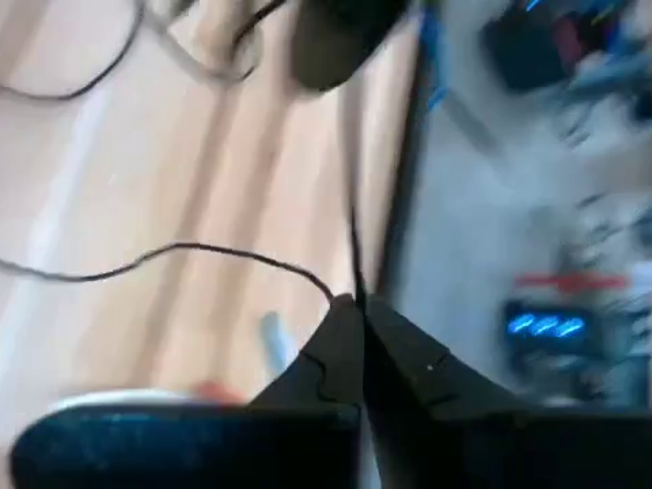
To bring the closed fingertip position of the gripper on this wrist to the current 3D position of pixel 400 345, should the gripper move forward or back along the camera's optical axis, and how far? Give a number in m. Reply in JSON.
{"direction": "back", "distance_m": 0.034}

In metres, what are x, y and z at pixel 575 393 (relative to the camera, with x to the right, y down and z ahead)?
(1.608, 0.959, 2.846)

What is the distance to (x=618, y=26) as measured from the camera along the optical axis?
99.92 inches

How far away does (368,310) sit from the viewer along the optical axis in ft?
0.303

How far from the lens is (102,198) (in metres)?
0.235

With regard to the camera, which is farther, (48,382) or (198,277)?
(198,277)

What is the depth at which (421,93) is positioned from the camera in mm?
454

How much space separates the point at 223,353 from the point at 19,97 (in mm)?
185

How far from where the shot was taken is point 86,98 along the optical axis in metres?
0.229

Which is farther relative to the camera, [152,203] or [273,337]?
[273,337]

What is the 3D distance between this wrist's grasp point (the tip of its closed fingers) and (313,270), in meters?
0.246

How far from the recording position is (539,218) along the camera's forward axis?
3155mm

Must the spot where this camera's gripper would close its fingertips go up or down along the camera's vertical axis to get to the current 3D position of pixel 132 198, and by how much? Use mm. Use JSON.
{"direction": "up", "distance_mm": 44}

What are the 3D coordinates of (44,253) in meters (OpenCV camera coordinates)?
(-0.141, 0.004, 0.214)

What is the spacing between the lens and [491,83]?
2568 millimetres

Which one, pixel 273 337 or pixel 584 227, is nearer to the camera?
pixel 273 337

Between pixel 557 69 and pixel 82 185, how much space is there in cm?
287.6

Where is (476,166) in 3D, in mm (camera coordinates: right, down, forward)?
(827, -432, 2428)

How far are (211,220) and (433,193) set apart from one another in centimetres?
190.6

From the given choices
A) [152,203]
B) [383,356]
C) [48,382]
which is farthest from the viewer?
[152,203]

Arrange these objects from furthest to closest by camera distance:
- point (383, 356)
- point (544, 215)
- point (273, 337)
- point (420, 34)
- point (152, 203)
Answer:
point (544, 215) → point (420, 34) → point (273, 337) → point (152, 203) → point (383, 356)

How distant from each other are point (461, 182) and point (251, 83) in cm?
213.3

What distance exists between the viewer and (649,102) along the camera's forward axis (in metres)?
2.837

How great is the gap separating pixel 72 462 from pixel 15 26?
248mm

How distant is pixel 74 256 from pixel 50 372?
5.9 cm

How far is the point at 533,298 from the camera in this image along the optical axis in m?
2.686

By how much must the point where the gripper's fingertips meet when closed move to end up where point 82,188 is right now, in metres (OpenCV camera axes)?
(-0.137, -0.047, 0.118)
